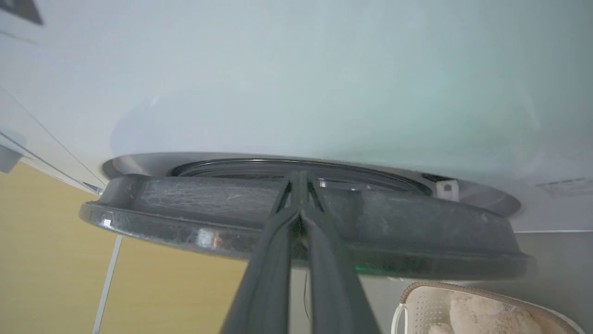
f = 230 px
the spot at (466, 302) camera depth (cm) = 41.6
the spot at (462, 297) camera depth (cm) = 42.3
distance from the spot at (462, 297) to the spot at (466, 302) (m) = 0.010
